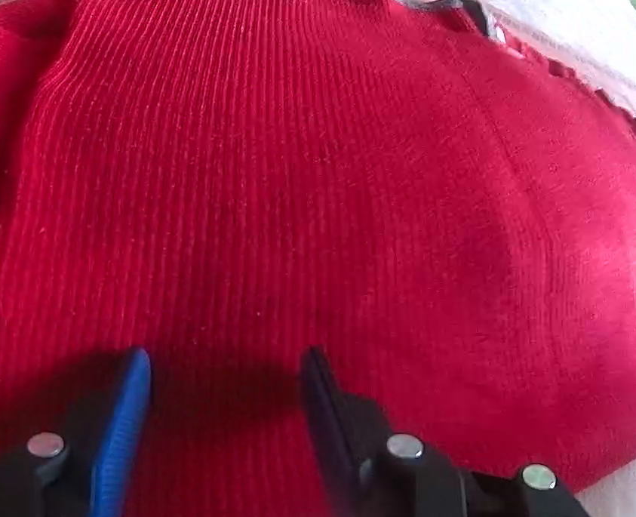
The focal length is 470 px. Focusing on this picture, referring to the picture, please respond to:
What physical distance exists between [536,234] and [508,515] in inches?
5.50

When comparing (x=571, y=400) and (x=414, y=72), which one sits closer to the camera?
(x=571, y=400)

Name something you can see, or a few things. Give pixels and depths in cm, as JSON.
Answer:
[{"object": "red ribbed sweater", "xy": [297, 205], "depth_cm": 15.1}]

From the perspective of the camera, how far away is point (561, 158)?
0.23 meters

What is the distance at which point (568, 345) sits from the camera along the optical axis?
170mm

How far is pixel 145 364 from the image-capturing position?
4.21 inches

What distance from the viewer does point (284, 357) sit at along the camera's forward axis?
129mm

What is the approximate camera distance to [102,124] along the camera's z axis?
0.14 meters

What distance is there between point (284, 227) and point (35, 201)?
78 mm

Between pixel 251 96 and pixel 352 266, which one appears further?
pixel 251 96

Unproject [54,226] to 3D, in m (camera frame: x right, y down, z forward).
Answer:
(-0.075, -0.009, 0.118)

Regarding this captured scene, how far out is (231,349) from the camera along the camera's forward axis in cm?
12.5

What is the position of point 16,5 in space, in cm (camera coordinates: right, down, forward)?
(-13.6, -12.2, 16.0)

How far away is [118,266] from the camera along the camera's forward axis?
0.12 m

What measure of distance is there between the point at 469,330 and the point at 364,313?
4.1cm

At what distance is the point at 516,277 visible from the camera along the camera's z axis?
17.0 cm

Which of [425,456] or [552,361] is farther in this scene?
[552,361]

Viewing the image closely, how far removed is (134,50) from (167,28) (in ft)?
0.07
